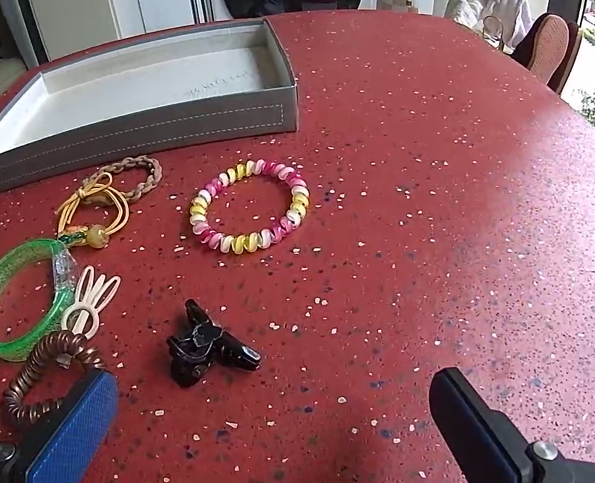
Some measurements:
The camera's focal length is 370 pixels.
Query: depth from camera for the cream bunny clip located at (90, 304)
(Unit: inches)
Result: 6.3 inches
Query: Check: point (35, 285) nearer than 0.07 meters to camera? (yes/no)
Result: no
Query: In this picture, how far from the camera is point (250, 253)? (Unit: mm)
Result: 187 millimeters
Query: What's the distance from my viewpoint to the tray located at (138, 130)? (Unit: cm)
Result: 23.4 centimeters
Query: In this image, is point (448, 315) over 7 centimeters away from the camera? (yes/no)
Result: yes
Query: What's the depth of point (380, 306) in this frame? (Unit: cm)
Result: 16.5 centimeters
